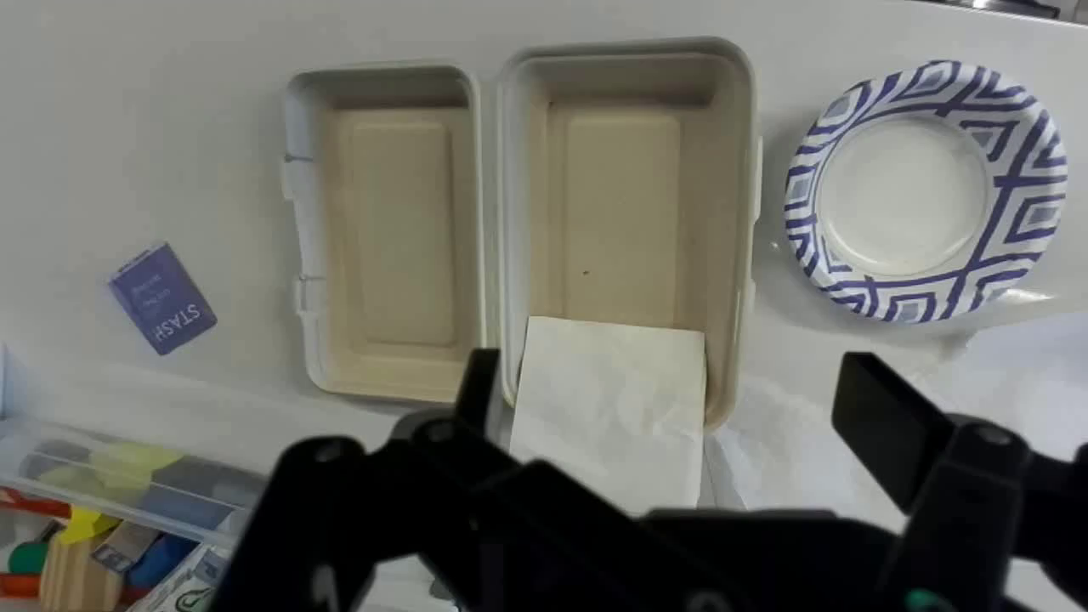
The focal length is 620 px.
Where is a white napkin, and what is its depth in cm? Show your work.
Pixel: (614, 376)
Endpoints: (515, 408), (702, 426)
Size in pixels = sqrt((702 - 515)**2 + (426 - 408)**2) = 188 px
Actual size ~ 12.5 cm
Depth = focal length * actual size / size in pixels = 620 * 12.5 / 188 = 41.2 cm
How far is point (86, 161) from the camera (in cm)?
49.8
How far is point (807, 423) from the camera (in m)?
0.44
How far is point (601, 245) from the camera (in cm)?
43.5
